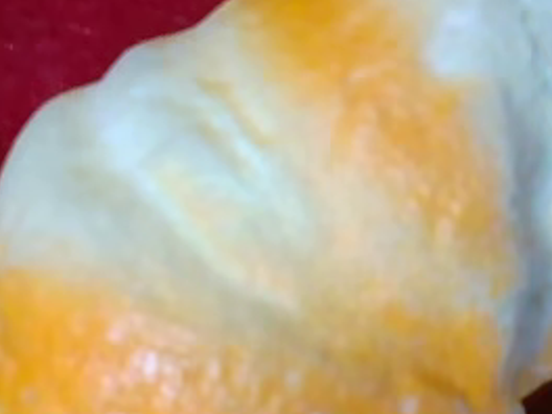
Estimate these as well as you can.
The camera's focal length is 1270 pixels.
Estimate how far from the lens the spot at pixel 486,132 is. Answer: 12.0 cm.
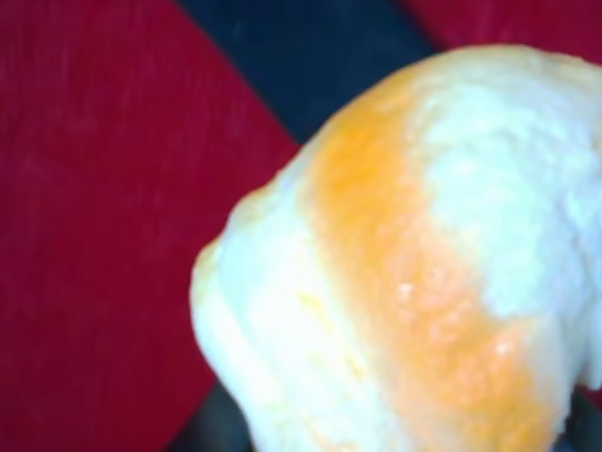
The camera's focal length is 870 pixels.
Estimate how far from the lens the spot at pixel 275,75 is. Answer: 28.0 cm.
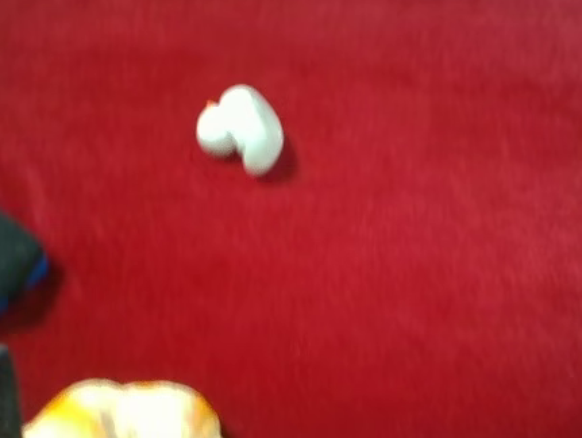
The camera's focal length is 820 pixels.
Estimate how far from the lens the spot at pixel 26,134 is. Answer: 50.6 cm.
